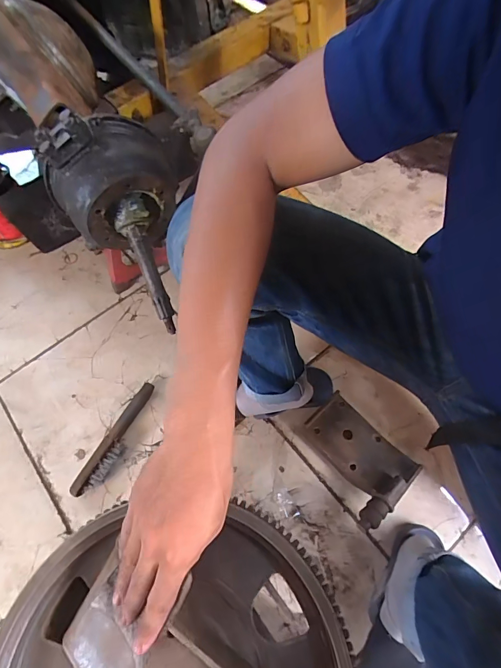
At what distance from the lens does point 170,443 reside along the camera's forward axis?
0.273 m

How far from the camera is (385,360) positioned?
448mm

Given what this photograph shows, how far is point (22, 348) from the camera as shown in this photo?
804 mm

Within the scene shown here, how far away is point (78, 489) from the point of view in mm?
659

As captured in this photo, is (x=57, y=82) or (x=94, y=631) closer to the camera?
(x=94, y=631)

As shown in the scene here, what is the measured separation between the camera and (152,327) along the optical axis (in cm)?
82.4

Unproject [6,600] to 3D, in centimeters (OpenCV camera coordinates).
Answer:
(-41.1, 45.0, 61.1)

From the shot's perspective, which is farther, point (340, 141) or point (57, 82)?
point (57, 82)

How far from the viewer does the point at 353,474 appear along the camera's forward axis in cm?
65.7

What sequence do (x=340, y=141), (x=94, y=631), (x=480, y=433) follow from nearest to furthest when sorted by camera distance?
(x=340, y=141) < (x=94, y=631) < (x=480, y=433)

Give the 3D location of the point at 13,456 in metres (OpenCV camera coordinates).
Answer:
(-0.468, 0.242, 0.714)

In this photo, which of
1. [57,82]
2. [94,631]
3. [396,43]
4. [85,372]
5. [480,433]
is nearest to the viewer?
[396,43]

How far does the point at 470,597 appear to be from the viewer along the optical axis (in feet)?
1.333

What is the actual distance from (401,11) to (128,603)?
1.440 ft

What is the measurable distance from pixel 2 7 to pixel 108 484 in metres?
0.822

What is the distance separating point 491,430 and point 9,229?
3.386 ft

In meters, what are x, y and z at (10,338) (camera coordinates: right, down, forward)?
(-0.538, 0.010, 0.812)

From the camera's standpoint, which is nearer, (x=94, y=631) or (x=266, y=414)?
(x=94, y=631)

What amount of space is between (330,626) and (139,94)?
1.061 metres

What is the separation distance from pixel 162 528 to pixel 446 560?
0.426m

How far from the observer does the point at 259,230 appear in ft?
0.947

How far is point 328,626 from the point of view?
0.317 m

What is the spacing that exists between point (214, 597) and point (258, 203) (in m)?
0.362
